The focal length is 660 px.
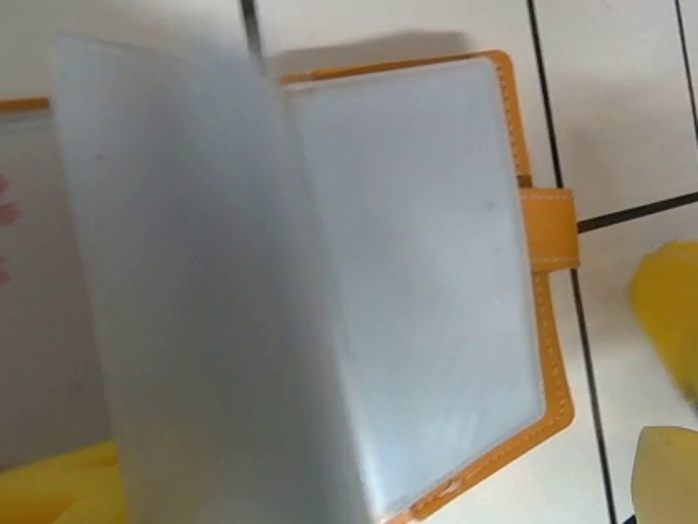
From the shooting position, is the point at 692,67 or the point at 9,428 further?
the point at 692,67

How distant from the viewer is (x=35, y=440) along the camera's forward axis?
0.116 metres

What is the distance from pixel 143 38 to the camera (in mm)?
128

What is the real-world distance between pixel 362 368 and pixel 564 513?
10.2cm

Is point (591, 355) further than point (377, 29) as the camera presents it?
Yes

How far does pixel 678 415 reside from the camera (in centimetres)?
23.5

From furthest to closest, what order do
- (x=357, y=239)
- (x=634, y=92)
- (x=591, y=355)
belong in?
(x=634, y=92)
(x=591, y=355)
(x=357, y=239)

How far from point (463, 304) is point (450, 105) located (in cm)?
4.5

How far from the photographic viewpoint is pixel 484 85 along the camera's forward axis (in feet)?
0.497

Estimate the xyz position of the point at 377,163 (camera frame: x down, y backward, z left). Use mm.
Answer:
(-20, -135, -6)

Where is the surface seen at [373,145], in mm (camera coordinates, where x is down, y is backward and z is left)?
(-24, -134, -5)

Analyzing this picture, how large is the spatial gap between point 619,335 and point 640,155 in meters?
0.067

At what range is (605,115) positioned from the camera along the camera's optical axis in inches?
8.57

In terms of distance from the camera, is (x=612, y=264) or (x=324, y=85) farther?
(x=612, y=264)

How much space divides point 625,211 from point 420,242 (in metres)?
0.117

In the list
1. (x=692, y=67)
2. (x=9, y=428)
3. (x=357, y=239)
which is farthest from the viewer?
(x=692, y=67)

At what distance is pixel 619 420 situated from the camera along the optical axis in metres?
0.213

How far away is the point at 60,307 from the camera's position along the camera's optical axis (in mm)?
118

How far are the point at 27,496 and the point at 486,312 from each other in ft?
0.323

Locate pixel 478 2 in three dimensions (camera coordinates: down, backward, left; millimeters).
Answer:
(-75, -182, -37)

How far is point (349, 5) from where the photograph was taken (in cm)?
15.6

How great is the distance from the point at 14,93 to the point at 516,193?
4.21 inches

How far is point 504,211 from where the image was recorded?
0.503ft
